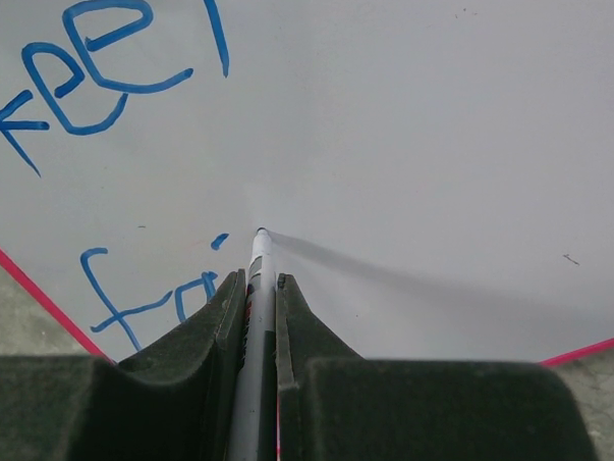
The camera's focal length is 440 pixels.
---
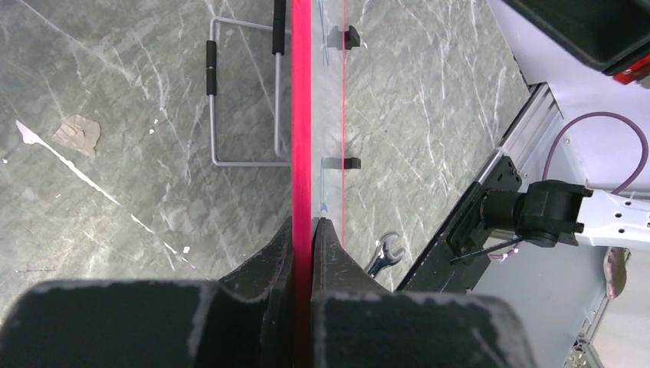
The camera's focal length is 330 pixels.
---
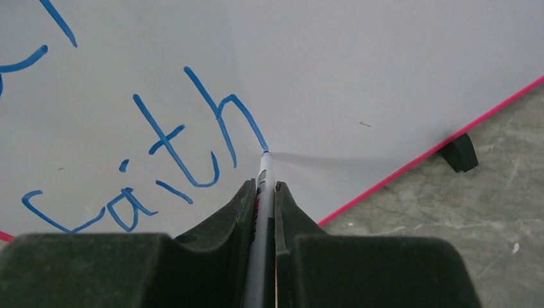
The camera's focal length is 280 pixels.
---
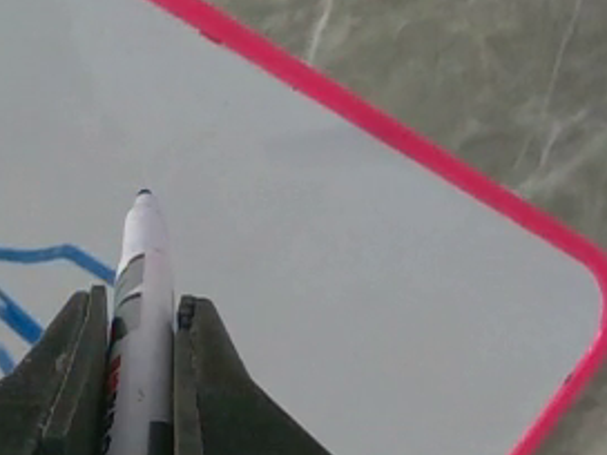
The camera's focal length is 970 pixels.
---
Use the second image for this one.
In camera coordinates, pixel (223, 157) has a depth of 35 cm.
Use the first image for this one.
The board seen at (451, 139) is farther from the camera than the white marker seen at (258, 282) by 4 cm.
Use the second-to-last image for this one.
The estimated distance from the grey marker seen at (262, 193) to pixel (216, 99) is 7 cm.
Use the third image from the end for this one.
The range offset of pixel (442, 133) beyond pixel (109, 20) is 21 cm.
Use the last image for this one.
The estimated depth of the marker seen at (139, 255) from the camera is 16 cm.
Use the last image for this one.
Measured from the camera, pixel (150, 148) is 21 cm away.
